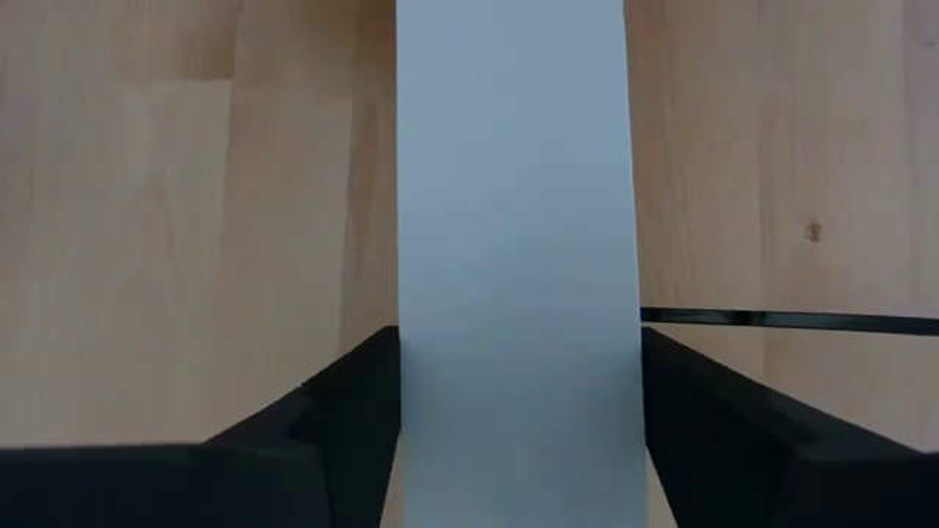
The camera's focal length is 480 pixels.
whats the distance to the lid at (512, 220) from the gripper fingers
[centimetres] Number only.
Answer: 3.0
